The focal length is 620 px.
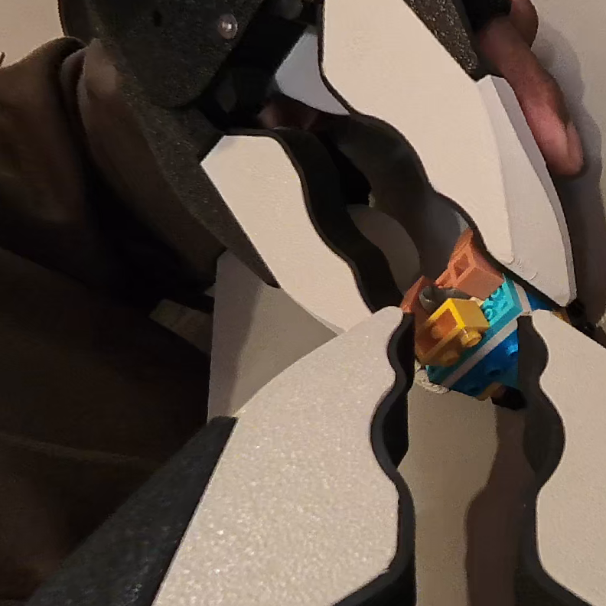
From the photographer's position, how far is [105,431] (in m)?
0.339

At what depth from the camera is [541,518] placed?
0.235 feet

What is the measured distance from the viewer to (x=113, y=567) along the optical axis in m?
0.077

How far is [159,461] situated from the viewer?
0.342 metres

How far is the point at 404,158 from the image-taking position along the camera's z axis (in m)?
0.260

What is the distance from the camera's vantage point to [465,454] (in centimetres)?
18.0

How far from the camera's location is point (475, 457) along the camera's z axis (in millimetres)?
176

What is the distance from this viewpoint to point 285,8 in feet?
0.525

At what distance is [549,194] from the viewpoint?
137 mm
